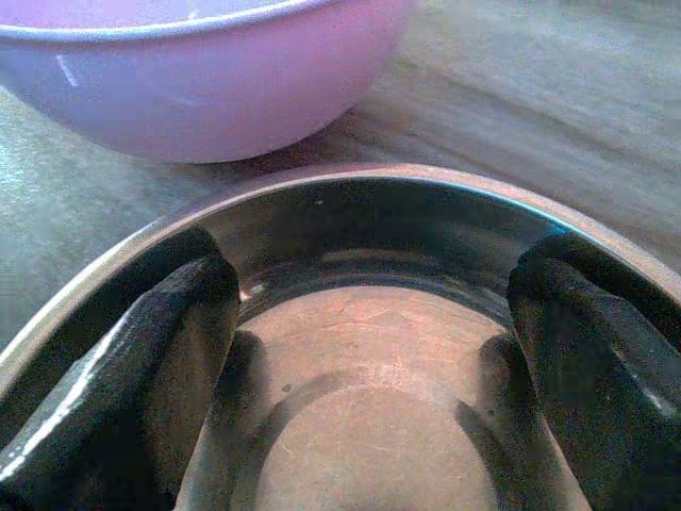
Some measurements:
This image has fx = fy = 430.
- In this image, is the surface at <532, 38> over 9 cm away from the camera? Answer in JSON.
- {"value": true}
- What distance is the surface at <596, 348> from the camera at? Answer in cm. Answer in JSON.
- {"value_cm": 6.6}
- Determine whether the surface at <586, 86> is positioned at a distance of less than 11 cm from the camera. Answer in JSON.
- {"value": false}
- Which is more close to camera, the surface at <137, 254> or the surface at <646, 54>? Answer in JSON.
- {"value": "surface at <137, 254>"}
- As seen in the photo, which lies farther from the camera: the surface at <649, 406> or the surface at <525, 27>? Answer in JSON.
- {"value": "surface at <525, 27>"}
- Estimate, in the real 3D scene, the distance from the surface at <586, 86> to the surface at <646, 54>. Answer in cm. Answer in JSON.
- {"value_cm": 3.7}
